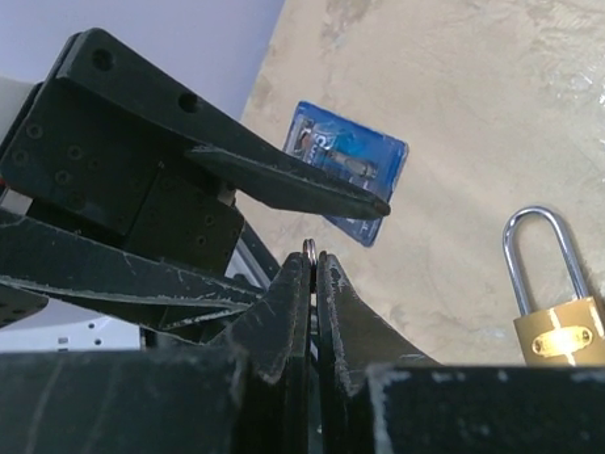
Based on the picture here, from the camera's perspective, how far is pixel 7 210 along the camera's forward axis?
0.532 ft

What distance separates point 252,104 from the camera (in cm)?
70.5

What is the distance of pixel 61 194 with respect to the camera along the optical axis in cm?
17.4

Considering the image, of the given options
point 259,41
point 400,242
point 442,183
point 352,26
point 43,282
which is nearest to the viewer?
point 43,282

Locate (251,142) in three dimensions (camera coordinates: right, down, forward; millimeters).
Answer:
(-18, -30, 183)

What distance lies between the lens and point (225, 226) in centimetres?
22.5

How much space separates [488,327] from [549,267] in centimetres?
6.4

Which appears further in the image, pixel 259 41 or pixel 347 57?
pixel 259 41

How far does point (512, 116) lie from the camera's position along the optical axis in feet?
1.220

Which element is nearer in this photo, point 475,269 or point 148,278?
point 148,278

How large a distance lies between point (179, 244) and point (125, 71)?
69mm

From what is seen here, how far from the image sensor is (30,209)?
0.558 ft

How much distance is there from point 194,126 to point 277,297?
95 mm

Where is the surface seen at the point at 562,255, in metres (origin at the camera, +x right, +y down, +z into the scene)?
(0.170, 0.018, 0.332)

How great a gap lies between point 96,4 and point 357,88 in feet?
1.081

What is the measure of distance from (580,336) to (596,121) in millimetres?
136

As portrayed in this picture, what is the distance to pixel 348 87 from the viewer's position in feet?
1.755

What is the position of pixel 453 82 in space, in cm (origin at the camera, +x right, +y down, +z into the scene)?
(12.6, -12.1, 42.2)

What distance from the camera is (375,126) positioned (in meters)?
0.494

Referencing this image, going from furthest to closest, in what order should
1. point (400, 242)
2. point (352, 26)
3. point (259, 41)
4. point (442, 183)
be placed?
point (259, 41), point (352, 26), point (400, 242), point (442, 183)

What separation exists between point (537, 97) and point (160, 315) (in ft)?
0.982

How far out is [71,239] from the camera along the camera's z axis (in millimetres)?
167

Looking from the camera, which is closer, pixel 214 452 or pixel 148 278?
pixel 214 452
